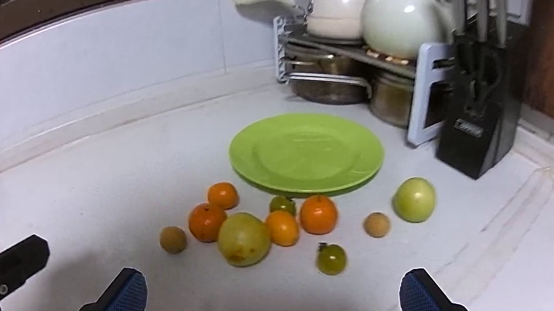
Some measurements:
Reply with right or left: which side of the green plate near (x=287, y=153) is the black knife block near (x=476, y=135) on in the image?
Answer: right
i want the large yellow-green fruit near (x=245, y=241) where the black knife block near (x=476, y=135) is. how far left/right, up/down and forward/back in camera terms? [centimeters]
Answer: right: 30.5 / up: 11.5 / forward: 9.0
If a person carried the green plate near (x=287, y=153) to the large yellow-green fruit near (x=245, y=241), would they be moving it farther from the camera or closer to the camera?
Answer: closer
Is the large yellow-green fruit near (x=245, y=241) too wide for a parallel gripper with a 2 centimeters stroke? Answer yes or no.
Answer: Yes
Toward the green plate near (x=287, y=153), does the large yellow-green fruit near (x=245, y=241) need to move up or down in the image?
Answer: up
